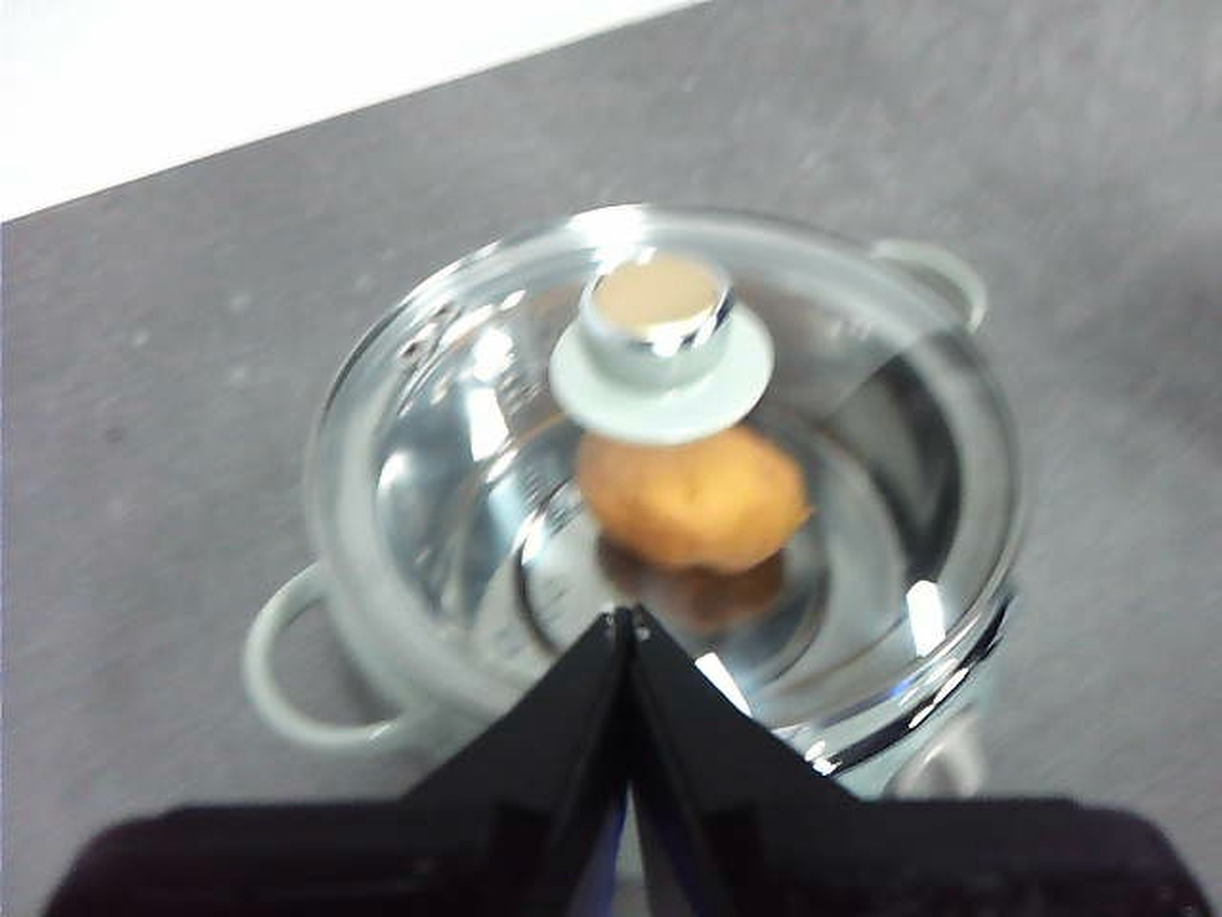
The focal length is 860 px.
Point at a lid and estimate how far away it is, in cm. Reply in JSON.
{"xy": [659, 392], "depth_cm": 25.5}
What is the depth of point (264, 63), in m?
0.685
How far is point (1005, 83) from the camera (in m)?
0.667
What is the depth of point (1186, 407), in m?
0.459
